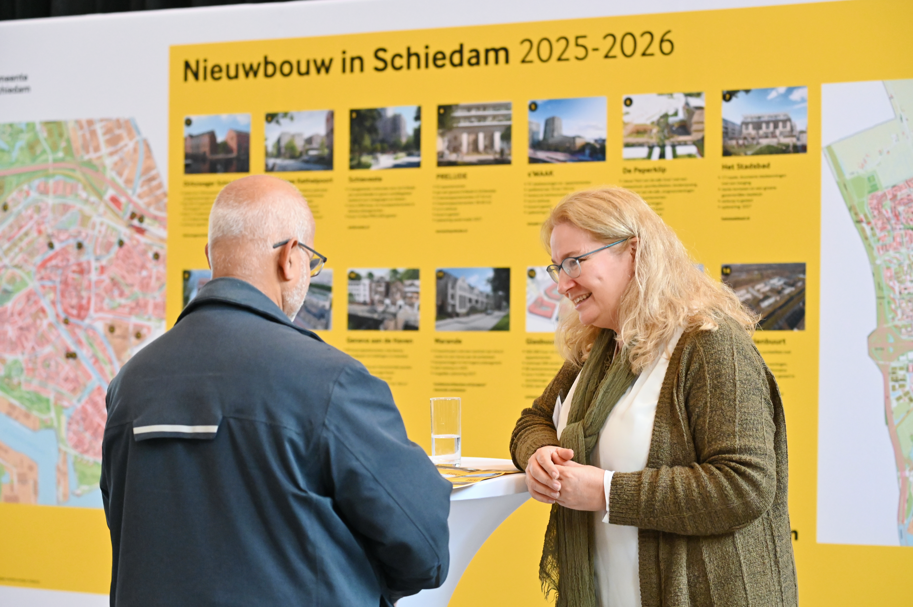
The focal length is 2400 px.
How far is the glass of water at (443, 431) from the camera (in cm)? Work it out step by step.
Endpoints: (445, 397), (445, 464)
True size ≈ 12.5 cm
Size in pixels = 464 − 397 = 67 px
Distance = focal length × true size ÷ size in pixels = 2400 × 12.5 ÷ 67 = 447.8 cm
